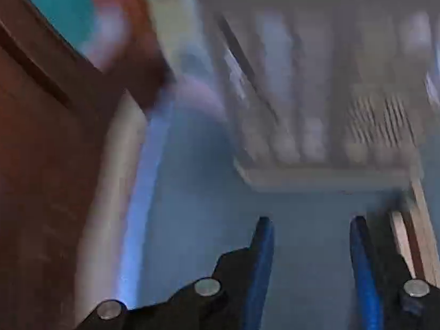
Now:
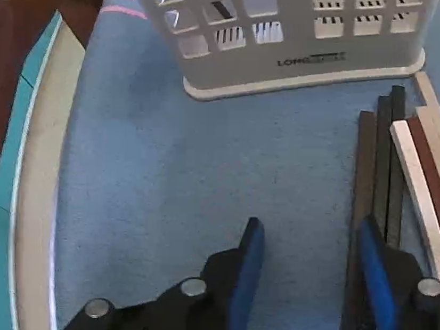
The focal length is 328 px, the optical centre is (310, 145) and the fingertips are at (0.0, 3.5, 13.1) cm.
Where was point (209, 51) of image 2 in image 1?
[266, 149]
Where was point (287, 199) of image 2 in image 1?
[310, 263]
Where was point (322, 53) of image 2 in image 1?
[347, 161]
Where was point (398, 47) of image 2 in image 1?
[403, 160]
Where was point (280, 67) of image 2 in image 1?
[315, 169]
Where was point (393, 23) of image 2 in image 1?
[401, 148]
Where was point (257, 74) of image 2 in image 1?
[296, 168]
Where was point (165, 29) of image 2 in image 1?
[238, 131]
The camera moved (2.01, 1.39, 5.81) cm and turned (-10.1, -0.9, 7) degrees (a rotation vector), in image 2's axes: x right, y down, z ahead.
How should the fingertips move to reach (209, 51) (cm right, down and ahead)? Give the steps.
Same point in image 1: (266, 149)
Lens distortion: too large to triangulate
Depth ≈ 14.2 cm
Right of the camera ≈ -4.6 cm
Down from the camera ≈ -4.4 cm
From the fingertips = (right, down, depth) - fingertips = (-4.6, -4.4, 14.2) - (0.0, 3.5, 13.1) = (-4.6, -7.9, 1.1) cm
Between the fingers? no
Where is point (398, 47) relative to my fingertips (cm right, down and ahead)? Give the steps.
Same point in image 1: (403, 160)
Lens distortion: too large to triangulate
Depth ≈ 15.1 cm
Right of the camera ≈ 4.3 cm
Down from the camera ≈ -4.8 cm
From the fingertips = (right, down, depth) - fingertips = (4.3, -4.8, 15.1) - (0.0, 3.5, 13.1) = (4.3, -8.3, 2.0) cm
Between the fingers? no
